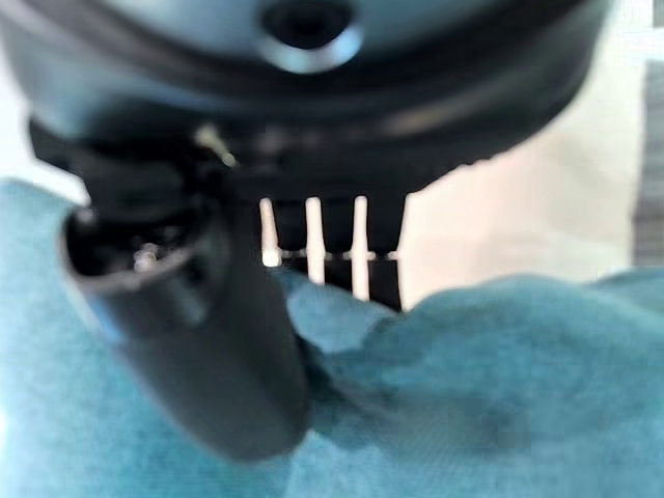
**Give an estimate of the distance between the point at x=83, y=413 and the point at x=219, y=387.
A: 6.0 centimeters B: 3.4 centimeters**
A

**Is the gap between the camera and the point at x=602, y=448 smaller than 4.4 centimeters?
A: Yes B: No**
B

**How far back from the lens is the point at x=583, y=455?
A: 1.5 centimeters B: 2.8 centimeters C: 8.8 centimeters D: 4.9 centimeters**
C

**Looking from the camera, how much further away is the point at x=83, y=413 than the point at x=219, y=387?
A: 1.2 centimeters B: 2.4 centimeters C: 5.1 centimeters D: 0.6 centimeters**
B

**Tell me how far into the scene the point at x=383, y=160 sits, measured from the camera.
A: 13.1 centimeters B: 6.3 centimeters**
B

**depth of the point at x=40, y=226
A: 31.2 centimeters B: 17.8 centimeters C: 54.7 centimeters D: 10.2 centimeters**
D

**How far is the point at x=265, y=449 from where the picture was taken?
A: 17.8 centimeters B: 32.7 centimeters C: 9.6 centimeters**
C

